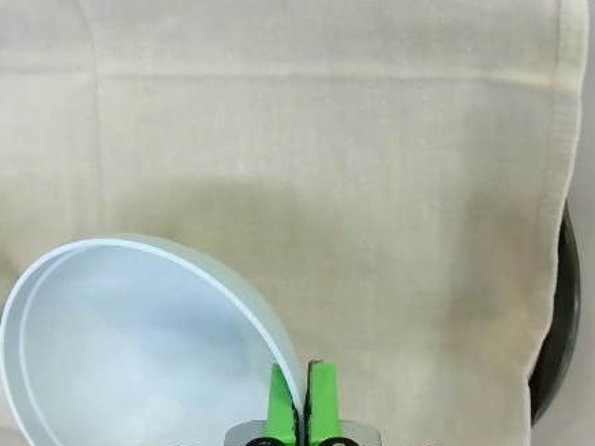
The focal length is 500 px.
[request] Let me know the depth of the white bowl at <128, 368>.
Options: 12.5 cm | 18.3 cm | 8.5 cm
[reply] 18.3 cm
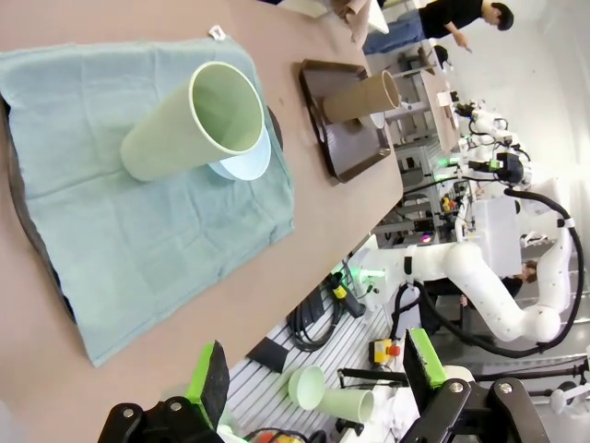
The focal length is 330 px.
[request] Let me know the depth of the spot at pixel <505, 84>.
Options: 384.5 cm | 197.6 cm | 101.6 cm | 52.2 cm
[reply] 384.5 cm
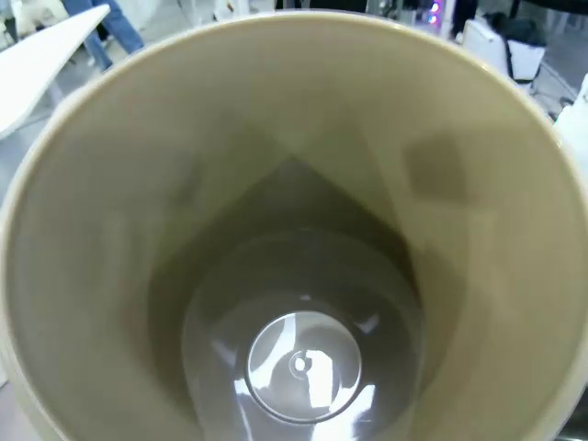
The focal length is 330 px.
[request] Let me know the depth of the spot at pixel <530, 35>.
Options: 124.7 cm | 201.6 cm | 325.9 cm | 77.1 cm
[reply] 124.7 cm
